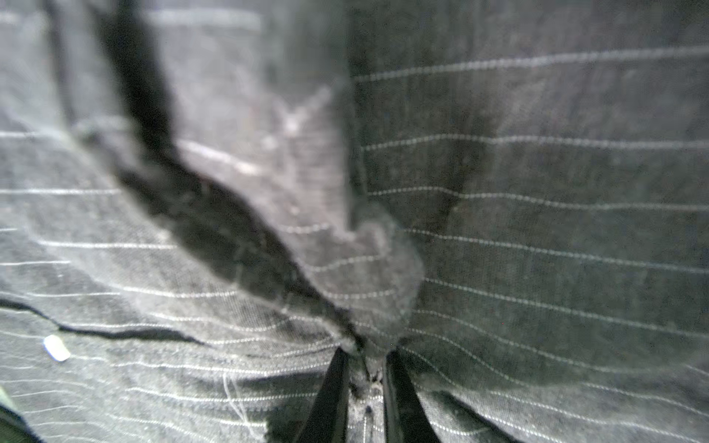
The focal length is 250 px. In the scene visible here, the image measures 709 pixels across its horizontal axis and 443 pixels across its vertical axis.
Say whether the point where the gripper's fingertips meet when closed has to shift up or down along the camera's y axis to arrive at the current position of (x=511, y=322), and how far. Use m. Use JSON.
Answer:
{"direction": "up", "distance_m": 0.020}

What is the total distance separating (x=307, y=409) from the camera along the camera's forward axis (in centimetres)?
11.2

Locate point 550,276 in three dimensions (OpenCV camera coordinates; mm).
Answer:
(53, 15, 70)

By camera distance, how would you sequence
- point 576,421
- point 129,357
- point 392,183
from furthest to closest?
1. point 129,357
2. point 576,421
3. point 392,183

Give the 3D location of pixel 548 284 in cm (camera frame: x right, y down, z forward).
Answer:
(5.3, 1.8, 7.1)

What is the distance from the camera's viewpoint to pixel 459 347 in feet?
0.285

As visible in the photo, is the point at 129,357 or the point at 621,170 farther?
the point at 129,357

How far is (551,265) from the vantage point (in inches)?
2.70

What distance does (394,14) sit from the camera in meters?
0.045

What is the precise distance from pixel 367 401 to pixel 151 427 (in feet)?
0.449

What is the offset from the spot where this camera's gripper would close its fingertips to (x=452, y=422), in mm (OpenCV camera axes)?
(37, 26, 5)

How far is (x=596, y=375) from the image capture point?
80mm

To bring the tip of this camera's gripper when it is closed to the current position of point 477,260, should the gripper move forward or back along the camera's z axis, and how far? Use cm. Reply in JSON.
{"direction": "back", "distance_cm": 2.1}

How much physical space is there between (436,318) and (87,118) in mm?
100

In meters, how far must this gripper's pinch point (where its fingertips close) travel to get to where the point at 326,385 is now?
0.022

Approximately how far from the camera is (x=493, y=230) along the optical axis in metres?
0.068

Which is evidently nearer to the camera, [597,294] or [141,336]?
[597,294]

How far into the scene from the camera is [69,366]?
0.405ft

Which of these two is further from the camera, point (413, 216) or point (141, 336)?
point (141, 336)

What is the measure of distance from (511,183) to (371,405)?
96 mm

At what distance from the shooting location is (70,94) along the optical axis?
4.6 cm

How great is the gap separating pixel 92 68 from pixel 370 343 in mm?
100

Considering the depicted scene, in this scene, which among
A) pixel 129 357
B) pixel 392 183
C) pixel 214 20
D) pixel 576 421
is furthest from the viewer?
pixel 129 357

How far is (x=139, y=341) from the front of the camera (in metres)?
0.108

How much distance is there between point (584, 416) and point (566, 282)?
0.180ft

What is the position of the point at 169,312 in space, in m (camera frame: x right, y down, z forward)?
(-0.068, 0.031, 0.087)

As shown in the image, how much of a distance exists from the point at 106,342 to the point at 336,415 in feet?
0.379
